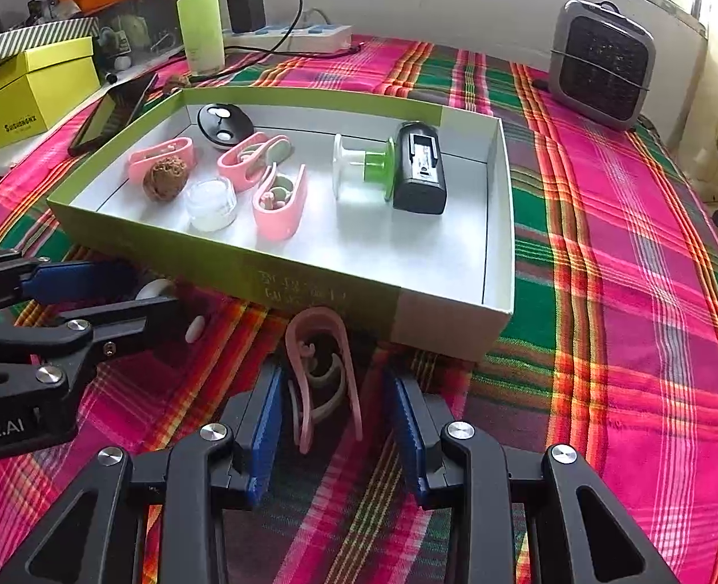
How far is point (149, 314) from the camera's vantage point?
0.109 meters

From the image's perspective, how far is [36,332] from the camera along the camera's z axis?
2.66 inches

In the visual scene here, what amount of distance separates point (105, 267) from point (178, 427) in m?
0.085

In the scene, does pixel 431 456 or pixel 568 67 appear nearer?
pixel 431 456

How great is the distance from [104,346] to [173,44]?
669mm

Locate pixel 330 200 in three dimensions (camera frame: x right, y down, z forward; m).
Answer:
(-0.015, -0.050, 0.186)

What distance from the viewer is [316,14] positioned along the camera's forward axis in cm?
47.9

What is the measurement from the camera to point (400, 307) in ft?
0.378

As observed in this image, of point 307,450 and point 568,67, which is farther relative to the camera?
point 568,67

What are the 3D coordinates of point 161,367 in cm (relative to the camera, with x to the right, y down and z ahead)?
(-8.2, 3.2, 12.7)

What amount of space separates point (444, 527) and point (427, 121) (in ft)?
0.700

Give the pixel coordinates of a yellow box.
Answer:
[27, 94]

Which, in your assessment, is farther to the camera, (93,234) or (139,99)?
(139,99)

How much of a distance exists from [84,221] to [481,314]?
18.9 centimetres

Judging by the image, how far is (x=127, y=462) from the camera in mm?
61

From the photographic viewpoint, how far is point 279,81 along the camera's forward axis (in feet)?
0.982

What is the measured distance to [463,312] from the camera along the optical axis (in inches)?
4.30

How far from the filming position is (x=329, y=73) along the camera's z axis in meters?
0.310

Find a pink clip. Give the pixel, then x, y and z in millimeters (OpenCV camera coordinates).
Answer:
[321,379], at (-13, 31, 123)
